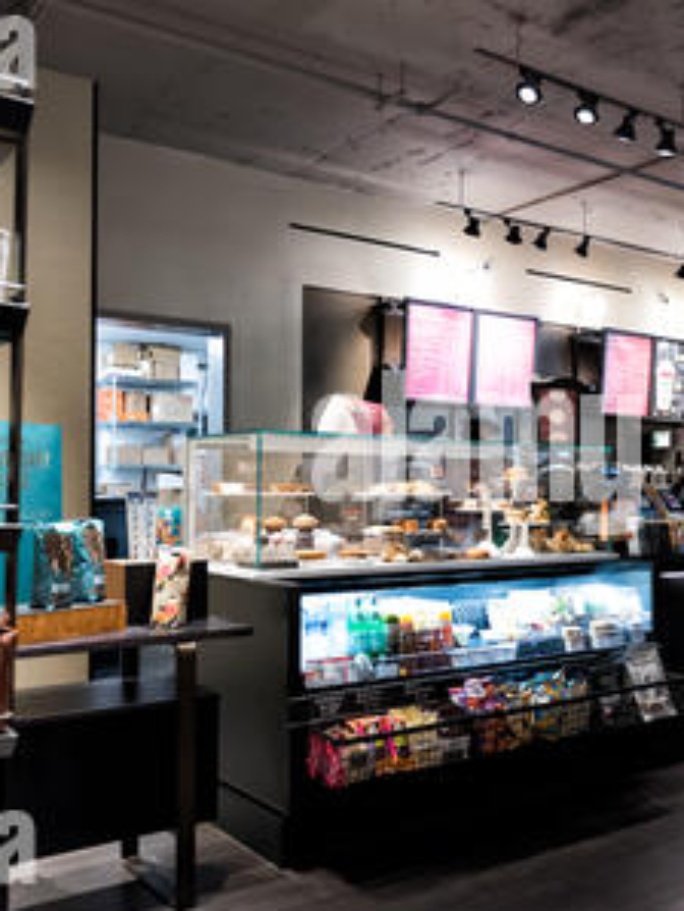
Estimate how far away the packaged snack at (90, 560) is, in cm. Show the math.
Edge pixels: (87, 517), (90, 603)
Physical span ≈ 23.4 cm
Apparent span = √((90 − 87)² + (603 − 517)²) = 86 px
Focal length ≈ 960 px
Depth = focal length × physical span / apparent span = 960 × 23.4 / 86 = 261.2 cm
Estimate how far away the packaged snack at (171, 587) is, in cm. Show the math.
Edge pixels: (175, 548), (166, 627)
Physical span ≈ 23.9 cm
Apparent span = √((175 − 166)² + (627 − 548)²) = 80 px
Depth = focal length × physical span / apparent span = 960 × 23.9 / 80 = 286.8 cm
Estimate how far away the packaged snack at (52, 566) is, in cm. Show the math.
Edge pixels: (53, 522), (51, 609)
Physical span ≈ 23.3 cm
Apparent span = √((53 − 51)² + (609 − 522)²) = 87 px
Depth = focal length × physical span / apparent span = 960 × 23.3 / 87 = 257.1 cm
